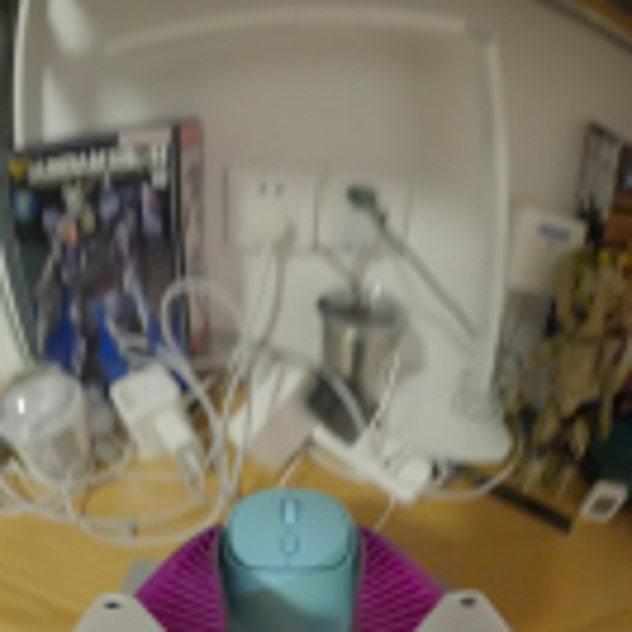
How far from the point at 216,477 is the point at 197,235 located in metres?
0.237

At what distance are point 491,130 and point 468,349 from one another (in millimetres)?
270

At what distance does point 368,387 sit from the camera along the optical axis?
1.303ft

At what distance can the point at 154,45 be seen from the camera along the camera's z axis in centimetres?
32.9

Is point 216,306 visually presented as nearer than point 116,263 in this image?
No

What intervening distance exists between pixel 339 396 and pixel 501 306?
0.181 m

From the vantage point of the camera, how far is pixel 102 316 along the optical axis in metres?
0.381

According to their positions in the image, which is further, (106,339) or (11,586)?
(106,339)

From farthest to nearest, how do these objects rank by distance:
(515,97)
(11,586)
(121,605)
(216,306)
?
(216,306)
(515,97)
(11,586)
(121,605)

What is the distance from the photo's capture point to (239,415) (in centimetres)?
34.2

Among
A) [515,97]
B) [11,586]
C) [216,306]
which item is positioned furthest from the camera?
[216,306]

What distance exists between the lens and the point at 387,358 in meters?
0.382

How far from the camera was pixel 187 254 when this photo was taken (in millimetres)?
367

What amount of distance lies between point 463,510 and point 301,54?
457mm

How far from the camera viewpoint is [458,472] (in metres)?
0.380

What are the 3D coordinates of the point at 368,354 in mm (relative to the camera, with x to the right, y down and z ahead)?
(48, 34, 376)

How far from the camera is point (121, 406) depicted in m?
0.359

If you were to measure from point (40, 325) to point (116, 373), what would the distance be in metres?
0.106

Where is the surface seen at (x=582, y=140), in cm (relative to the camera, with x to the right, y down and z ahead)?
(30.5, -21.0, 36.5)

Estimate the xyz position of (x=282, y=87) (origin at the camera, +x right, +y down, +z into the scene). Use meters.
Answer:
(-0.027, -0.222, 0.358)

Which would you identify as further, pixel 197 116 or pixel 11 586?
pixel 197 116

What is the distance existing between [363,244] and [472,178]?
139mm

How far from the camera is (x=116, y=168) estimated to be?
1.031ft
